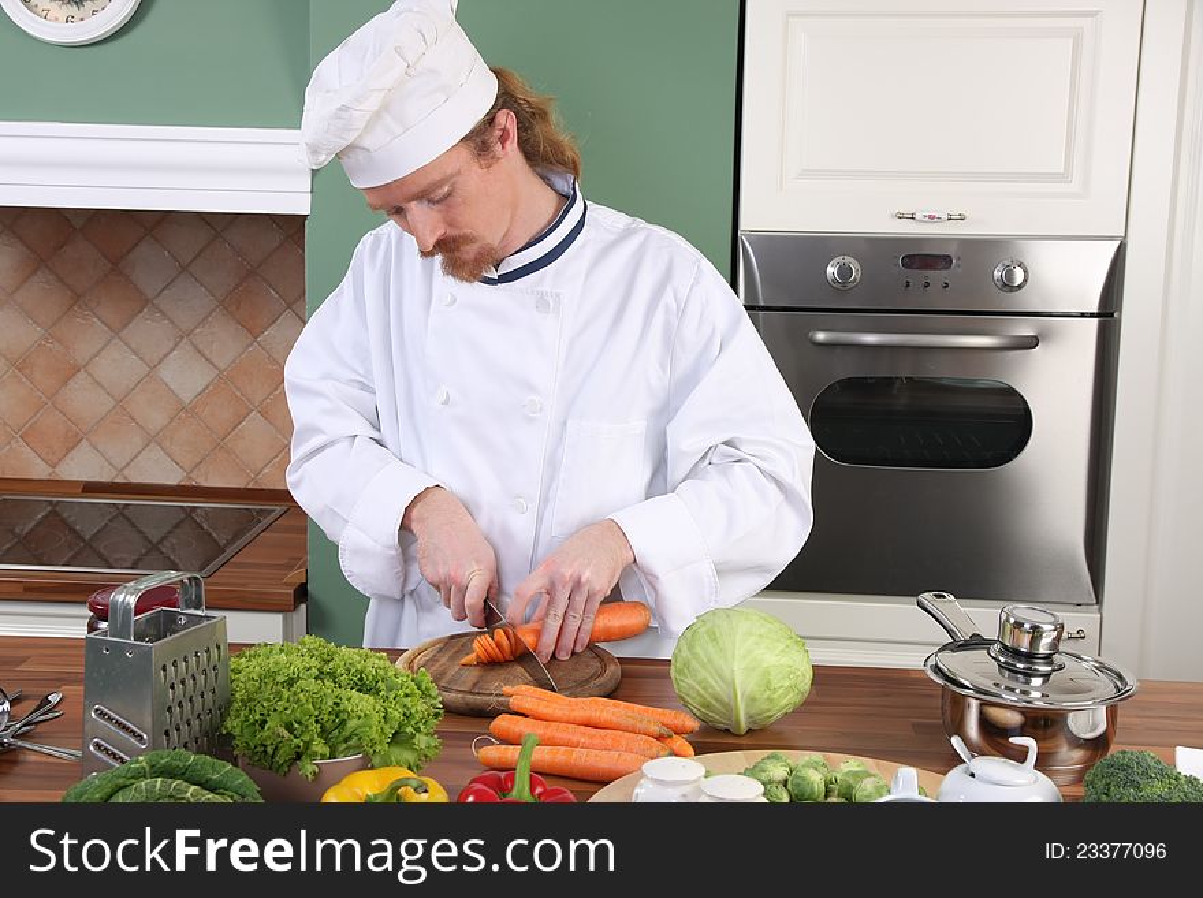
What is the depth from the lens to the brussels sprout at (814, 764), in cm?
102.1
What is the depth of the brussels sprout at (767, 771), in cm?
99.0
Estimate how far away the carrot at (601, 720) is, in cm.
116.6
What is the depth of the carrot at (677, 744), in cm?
111.8
